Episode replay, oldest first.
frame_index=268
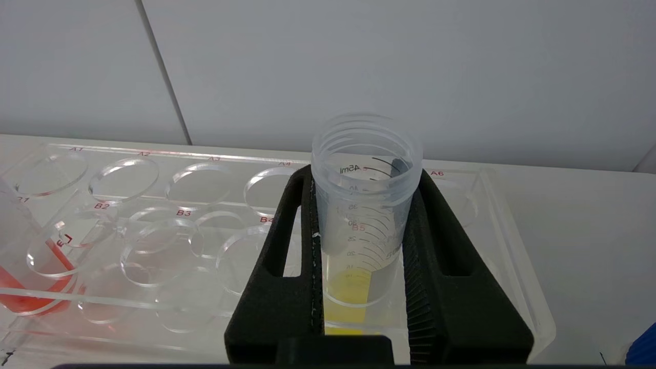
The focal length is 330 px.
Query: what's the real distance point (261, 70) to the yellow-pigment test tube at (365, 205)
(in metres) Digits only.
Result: 0.182
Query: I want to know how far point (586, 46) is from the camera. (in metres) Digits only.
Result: 0.225
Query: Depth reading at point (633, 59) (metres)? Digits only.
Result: 0.229
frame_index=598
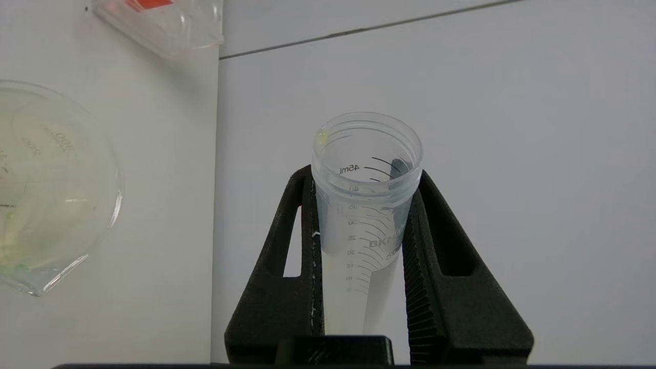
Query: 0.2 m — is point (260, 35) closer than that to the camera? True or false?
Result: False
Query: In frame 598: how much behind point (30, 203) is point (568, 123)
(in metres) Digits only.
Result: 0.107
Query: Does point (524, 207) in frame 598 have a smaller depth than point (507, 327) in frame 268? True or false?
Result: False
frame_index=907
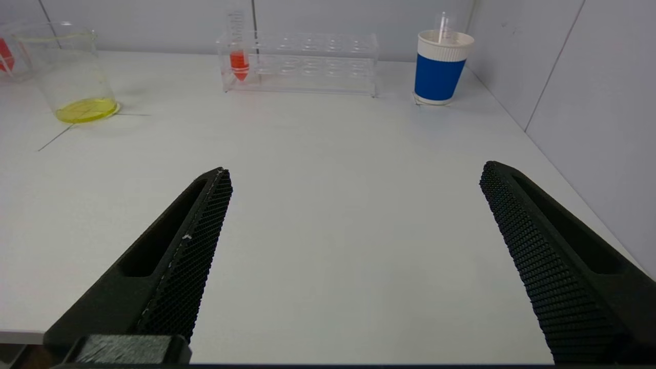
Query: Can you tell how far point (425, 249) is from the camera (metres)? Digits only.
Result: 0.281
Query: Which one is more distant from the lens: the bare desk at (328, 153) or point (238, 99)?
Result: point (238, 99)
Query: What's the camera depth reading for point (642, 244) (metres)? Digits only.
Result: 0.280
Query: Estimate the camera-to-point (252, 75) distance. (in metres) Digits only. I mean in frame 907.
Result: 0.535
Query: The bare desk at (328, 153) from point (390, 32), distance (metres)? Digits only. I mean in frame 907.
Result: 0.381
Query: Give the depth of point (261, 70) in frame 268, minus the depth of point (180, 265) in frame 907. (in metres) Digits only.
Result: 0.173
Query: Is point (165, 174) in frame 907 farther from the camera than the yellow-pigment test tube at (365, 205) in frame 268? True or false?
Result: True
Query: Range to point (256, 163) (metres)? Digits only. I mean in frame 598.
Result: 0.423
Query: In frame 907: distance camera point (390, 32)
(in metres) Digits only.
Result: 0.642
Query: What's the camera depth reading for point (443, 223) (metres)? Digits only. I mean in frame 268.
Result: 0.115
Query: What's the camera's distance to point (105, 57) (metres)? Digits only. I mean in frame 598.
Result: 0.285
